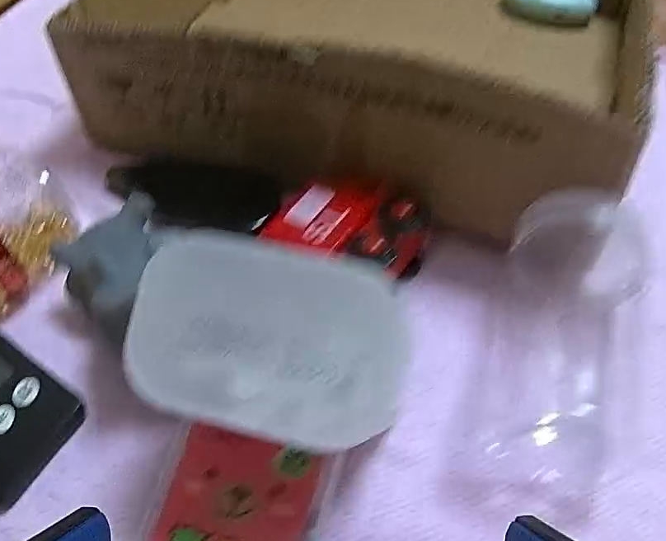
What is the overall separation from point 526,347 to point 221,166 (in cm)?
14.9

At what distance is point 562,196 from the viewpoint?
8.08 inches

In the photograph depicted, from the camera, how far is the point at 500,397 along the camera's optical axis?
204mm

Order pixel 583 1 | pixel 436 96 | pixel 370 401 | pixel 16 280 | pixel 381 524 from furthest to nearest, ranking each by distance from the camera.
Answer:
pixel 583 1 > pixel 16 280 > pixel 436 96 > pixel 381 524 > pixel 370 401

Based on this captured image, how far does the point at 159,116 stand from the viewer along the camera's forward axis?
260 millimetres

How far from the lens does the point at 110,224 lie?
218 millimetres

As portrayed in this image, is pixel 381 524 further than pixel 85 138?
No

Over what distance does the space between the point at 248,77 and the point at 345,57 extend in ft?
0.140

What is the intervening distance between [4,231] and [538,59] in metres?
0.281

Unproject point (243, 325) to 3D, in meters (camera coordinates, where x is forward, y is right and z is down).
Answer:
(0.130, -0.019, 0.012)

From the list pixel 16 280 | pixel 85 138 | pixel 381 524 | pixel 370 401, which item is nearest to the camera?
pixel 370 401

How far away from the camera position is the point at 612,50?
33.1cm

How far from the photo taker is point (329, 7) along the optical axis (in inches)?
13.94

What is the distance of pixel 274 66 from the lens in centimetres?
21.7

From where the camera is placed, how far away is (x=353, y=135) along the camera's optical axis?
228 mm

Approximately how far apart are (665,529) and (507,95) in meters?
0.153

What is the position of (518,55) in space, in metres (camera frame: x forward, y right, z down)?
(0.320, 0.103, -0.123)

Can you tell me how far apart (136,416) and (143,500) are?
3.2 centimetres

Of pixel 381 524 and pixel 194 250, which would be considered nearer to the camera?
pixel 194 250

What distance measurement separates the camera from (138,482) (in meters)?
0.187

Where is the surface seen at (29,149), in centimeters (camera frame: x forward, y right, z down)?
(29.9, -16.2, -7.1)

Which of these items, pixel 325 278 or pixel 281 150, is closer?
pixel 325 278

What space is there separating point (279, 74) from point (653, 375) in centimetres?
17.9
